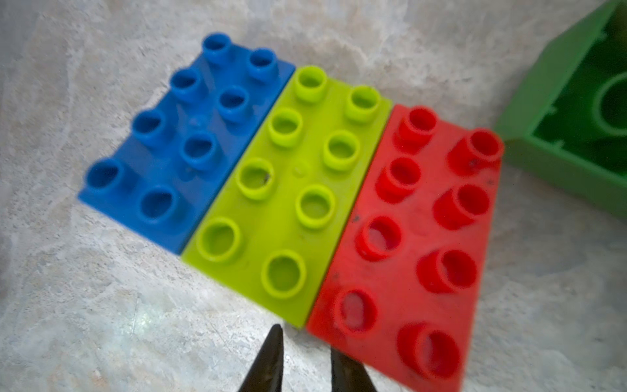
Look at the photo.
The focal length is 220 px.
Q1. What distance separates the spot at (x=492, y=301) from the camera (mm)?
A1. 86 mm.

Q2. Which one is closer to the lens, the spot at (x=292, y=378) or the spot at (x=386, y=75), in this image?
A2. The spot at (x=386, y=75).

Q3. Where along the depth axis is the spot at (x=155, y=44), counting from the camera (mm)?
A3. 107 mm.

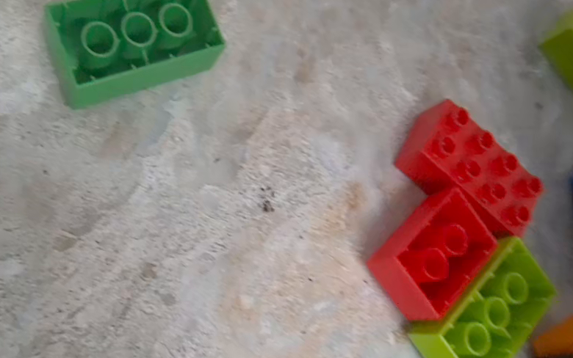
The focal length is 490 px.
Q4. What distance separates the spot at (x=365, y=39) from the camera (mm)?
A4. 262 mm.

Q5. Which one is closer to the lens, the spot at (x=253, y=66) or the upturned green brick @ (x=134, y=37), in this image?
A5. The upturned green brick @ (x=134, y=37).

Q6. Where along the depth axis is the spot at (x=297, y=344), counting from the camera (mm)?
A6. 207 mm.

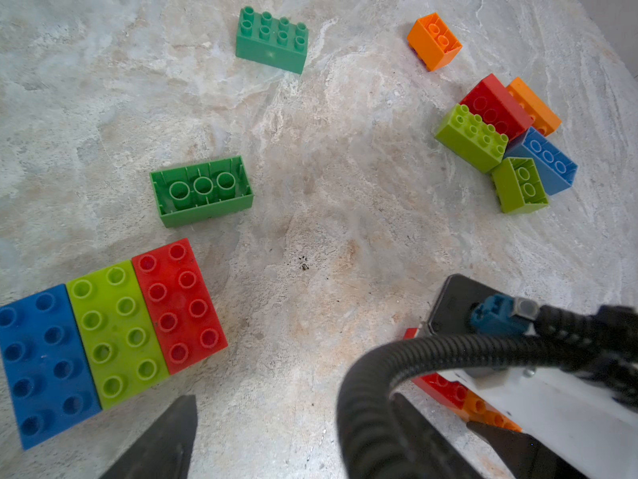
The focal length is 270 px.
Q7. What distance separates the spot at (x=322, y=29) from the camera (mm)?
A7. 287 mm.

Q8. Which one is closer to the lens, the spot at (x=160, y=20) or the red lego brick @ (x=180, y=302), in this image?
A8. The red lego brick @ (x=180, y=302).

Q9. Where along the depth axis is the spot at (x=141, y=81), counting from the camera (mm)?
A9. 208 mm.

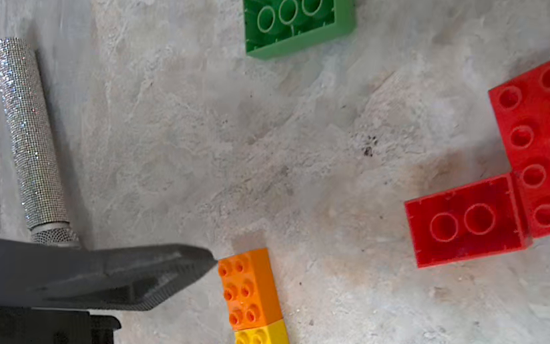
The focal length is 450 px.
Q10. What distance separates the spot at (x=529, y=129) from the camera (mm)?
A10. 199 mm.

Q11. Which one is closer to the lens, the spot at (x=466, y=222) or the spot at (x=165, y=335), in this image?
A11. The spot at (x=466, y=222).

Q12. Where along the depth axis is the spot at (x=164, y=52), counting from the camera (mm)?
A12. 383 mm.

